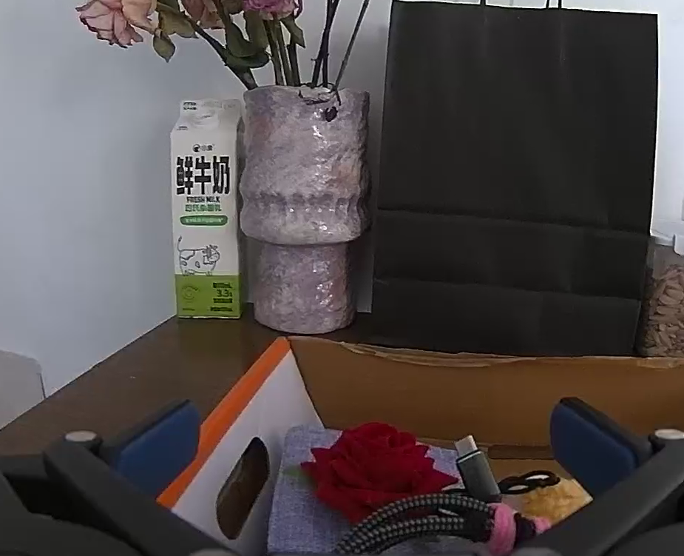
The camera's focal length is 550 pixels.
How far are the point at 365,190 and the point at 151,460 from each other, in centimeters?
Approx. 45.0 cm
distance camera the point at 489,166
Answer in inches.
Approx. 18.9 in
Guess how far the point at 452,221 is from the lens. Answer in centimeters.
Approx. 49.7 cm
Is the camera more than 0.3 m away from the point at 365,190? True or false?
True
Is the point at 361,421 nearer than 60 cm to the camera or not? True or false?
True
